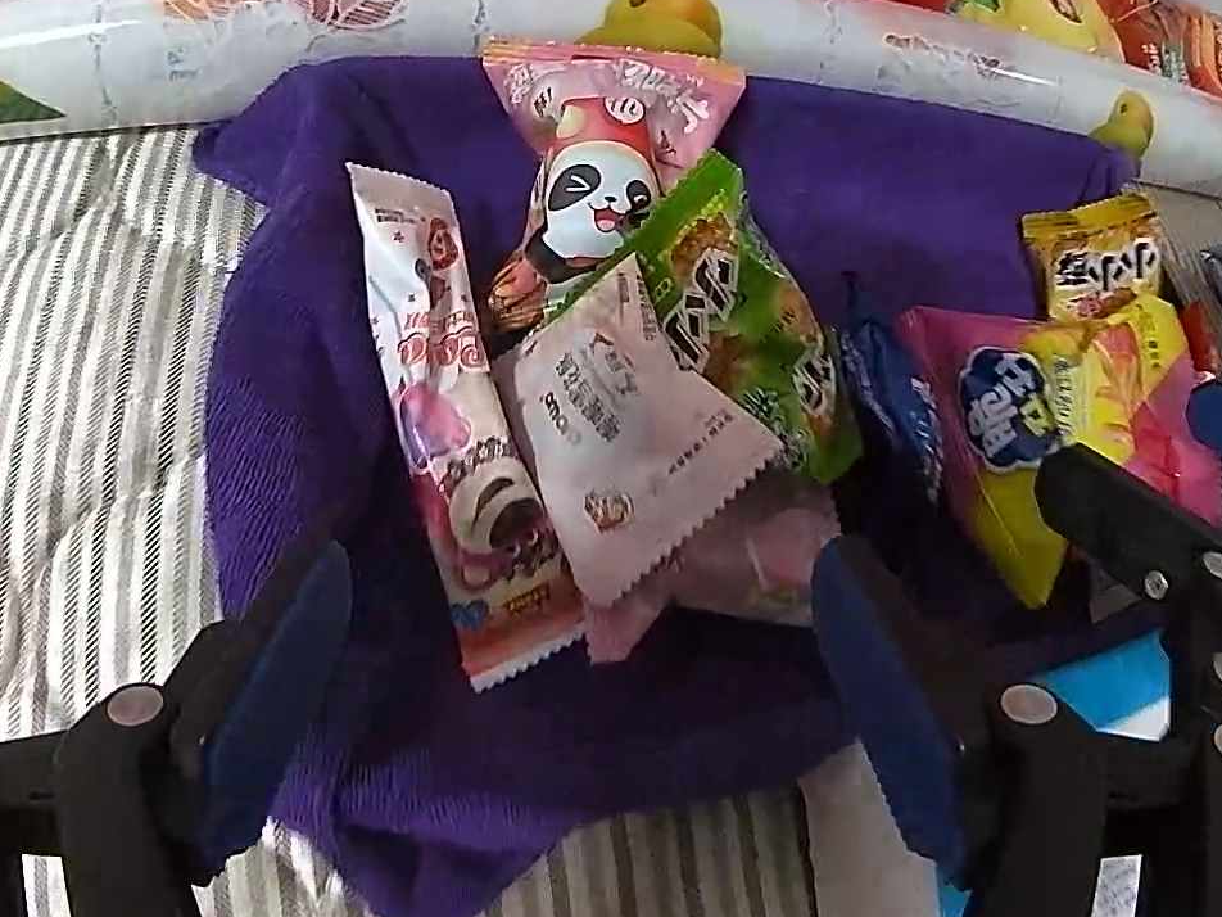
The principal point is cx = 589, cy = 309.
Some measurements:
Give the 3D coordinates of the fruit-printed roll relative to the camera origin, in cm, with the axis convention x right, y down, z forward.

[-7.3, -9.9, 21.9]

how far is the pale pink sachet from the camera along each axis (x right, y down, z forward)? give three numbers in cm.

[0.9, 2.1, 17.0]

